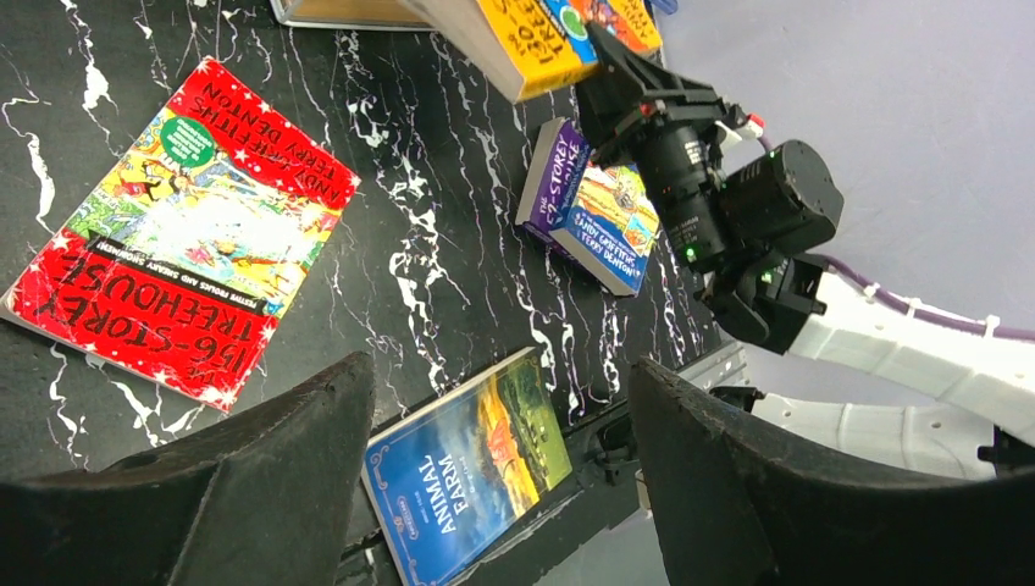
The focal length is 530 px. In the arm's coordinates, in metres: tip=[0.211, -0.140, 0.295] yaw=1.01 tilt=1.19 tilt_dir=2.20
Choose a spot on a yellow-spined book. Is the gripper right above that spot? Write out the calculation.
Yellow-spined book: pixel (522, 37)
Where the gripper would land: (225, 370)
Offset right in the picture ≈ 0.133 m
Offset up in the picture ≈ 0.231 m
Picture right, in the arm's axes = (cos(yaw), sin(yaw)) = (cos(1.01), sin(1.01)) = (0.532, 0.847)
Picture up, in the arm's axes = (-sin(yaw), cos(yaw)) = (-0.847, 0.532)
Move = offset right * picture right + offset up * picture up = 0.133 * (0.532, 0.847) + 0.231 * (-0.847, 0.532) = (-0.125, 0.236) m
Target = tip + move = (0.211, -0.140) + (-0.125, 0.236) = (0.086, 0.096) m
Length of the move = sqrt((-0.125)^2 + 0.236^2) = 0.267 m
Lined up (within 0.02 m)? 0.267 >= 0.02, so no
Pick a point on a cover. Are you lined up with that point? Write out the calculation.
Cover: pixel (160, 283)
Where the gripper would land: (225, 370)
Offset right in the picture ≈ -0.042 m
Offset up in the picture ≈ 0.050 m
Picture right, in the arm's axes = (cos(yaw), sin(yaw)) = (cos(1.01), sin(1.01)) = (0.532, 0.847)
Picture up, in the arm's axes = (-sin(yaw), cos(yaw)) = (-0.847, 0.532)
Move = offset right * picture right + offset up * picture up = -0.042 * (0.532, 0.847) + 0.050 * (-0.847, 0.532) = (-0.065, -0.009) m
Target = tip + move = (0.211, -0.140) + (-0.065, -0.009) = (0.146, -0.149) m
Length of the move = sqrt((-0.065)^2 + (-0.009)^2) = 0.066 m
Lined up (within 0.02 m)? 0.066 >= 0.02, so no
